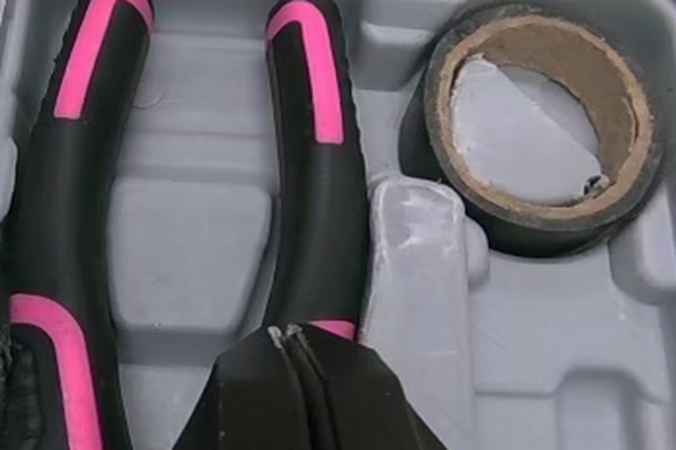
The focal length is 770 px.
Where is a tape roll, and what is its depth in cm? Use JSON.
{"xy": [546, 42], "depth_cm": 12.7}
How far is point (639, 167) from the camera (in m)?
0.120
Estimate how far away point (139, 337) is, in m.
0.115
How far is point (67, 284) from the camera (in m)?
0.106
